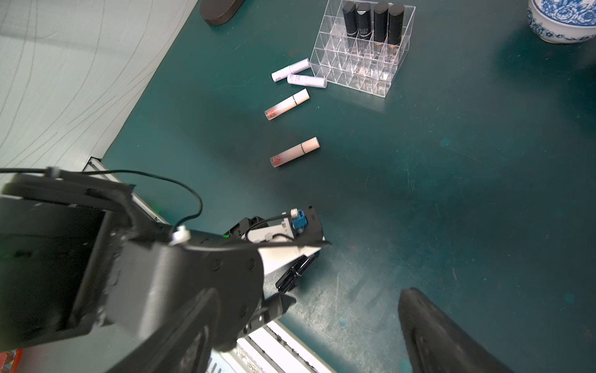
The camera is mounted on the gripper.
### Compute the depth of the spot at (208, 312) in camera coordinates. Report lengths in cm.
8.6 cm

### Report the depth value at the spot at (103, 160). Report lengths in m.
0.572 m

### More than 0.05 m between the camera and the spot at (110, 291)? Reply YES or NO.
YES

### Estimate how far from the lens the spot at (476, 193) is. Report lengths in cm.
28.6 cm

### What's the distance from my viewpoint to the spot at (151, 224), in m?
0.140 m

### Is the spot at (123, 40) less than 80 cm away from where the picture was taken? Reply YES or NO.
YES

